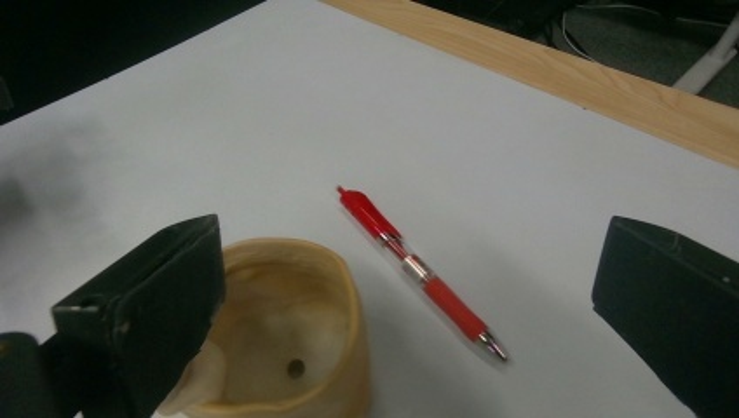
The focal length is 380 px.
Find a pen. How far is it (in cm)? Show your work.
Pixel: (358, 204)
Edges: (342, 188), (501, 359)
Size in the image = sqrt((501 - 342)^2 + (359 - 188)^2) = 233 px
Real size ≈ 14.5 cm
Depth = focal length * real size / size in the image = 380 * 14.5 / 233 = 23.6 cm
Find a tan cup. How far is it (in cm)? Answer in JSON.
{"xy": [288, 335], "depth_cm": 20.0}
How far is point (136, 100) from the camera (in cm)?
38.0
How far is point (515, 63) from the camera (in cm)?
38.3
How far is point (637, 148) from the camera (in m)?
0.270
